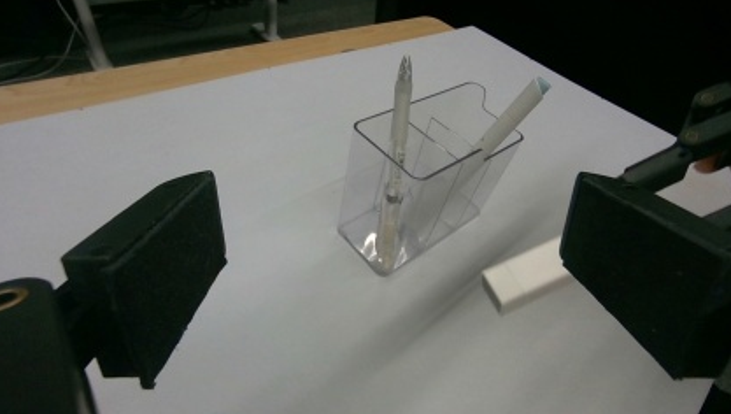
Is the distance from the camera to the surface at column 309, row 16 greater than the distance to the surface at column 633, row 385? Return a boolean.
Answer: True
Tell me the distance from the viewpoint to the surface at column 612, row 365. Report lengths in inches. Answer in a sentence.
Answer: It's about 10.5 inches away.
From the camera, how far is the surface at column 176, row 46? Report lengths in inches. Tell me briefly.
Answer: Roughly 69.3 inches from the viewpoint.
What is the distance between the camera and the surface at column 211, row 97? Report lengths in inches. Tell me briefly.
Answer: Roughly 16.1 inches.
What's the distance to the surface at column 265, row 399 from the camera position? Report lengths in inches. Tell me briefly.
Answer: Roughly 8.6 inches from the viewpoint.
